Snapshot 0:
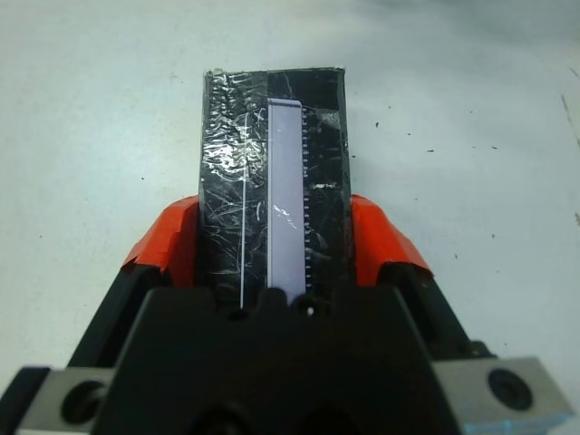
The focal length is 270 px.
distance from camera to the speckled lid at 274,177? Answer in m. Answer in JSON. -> {"answer_m": 0.111}
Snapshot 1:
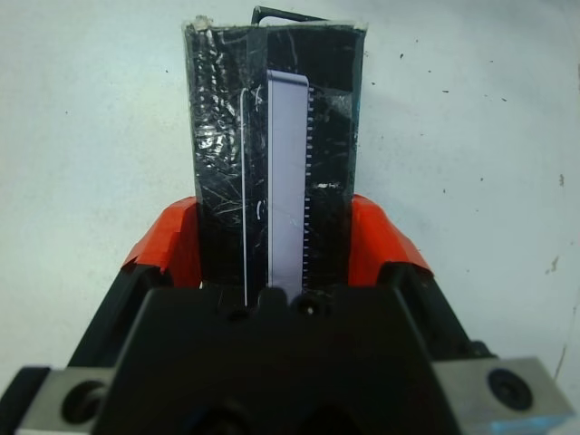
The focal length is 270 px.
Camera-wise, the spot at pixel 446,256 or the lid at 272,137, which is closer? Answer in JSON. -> {"answer": "lid at 272,137"}
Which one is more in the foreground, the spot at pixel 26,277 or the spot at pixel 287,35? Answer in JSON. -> {"answer": "spot at pixel 287,35"}
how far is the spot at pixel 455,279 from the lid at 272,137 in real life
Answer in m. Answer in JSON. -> {"answer_m": 0.144}
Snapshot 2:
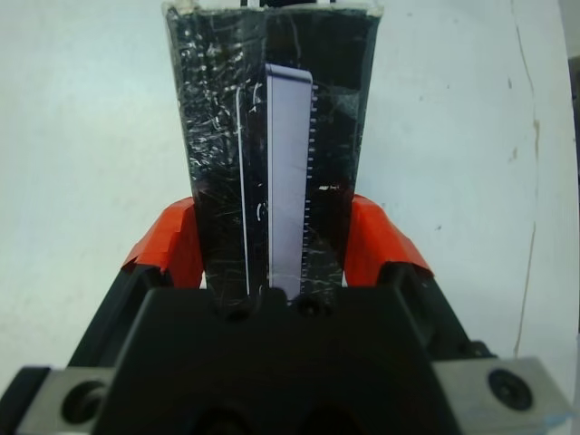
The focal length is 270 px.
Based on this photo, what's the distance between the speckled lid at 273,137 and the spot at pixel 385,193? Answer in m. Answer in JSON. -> {"answer_m": 0.116}
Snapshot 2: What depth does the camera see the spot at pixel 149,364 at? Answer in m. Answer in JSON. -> {"answer_m": 0.047}
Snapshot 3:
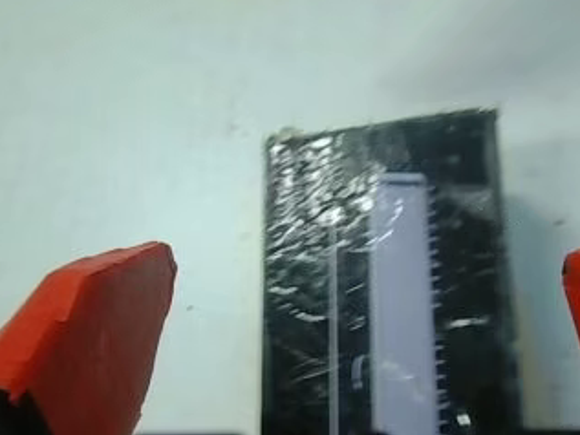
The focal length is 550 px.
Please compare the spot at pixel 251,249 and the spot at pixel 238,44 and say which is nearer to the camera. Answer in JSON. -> {"answer": "spot at pixel 251,249"}
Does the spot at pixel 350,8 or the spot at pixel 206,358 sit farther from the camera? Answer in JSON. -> {"answer": "spot at pixel 350,8"}
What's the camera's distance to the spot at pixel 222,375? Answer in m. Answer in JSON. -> {"answer_m": 0.181}
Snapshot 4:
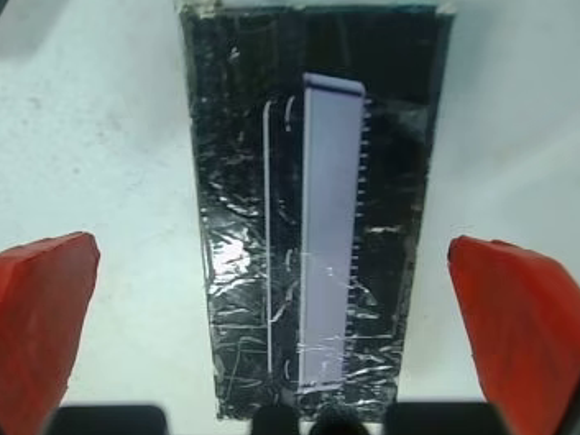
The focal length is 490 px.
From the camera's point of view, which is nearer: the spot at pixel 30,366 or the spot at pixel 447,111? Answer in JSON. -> {"answer": "spot at pixel 30,366"}
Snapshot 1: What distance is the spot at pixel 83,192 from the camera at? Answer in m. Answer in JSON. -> {"answer_m": 0.154}
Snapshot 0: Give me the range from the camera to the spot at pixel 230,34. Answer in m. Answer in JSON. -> {"answer_m": 0.183}
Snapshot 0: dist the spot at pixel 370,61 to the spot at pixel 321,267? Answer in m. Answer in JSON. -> {"answer_m": 0.155}
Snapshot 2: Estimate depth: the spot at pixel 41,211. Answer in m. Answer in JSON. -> {"answer_m": 0.149}
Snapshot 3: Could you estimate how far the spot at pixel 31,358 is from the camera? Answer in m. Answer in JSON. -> {"answer_m": 0.080}
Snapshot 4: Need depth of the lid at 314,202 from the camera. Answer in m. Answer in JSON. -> {"answer_m": 0.130}
